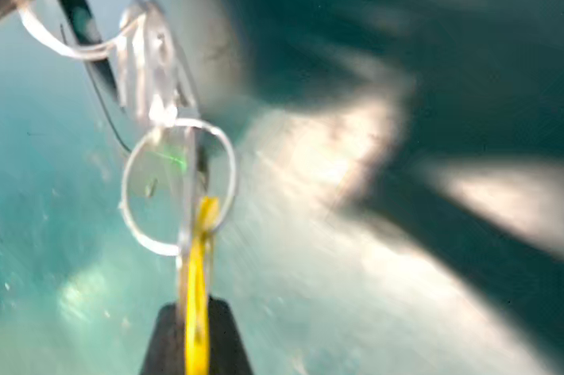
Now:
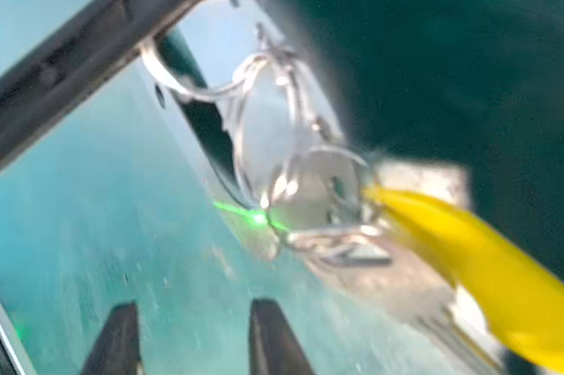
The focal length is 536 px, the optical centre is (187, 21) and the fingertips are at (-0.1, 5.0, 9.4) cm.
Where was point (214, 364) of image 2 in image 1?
[95, 263]
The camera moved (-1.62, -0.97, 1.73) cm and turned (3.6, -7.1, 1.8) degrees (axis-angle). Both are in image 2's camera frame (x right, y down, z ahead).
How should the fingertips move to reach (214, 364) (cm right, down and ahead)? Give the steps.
Same point in image 1: (95, 263)
Lens distortion: small
With the camera's turn undone = (95, 263) rotated by (-3.6, 7.1, -1.8) degrees = (169, 303)
Parallax in y = 303 − 364 = -61 px
Pixels from centre = 303 − 21 = 282 px
Depth = (focal length × move down − pixels from centre × move ahead) / parallax = (536 × (-0.97) − 282 × 1.73) / (-61) = (-519.92 − 487.86) / (-61) = -1007.78 / (-61) = 16.5 cm
Right of the camera ≈ 0.8 cm
Down from the camera ≈ 9.9 cm
Offset = (right, down, depth) − fingertips = (0.8, 9.9, 16.5) − (-0.1, 5.0, 9.4) = (0.9, 4.9, 7.1) cm
Between the fingers? no
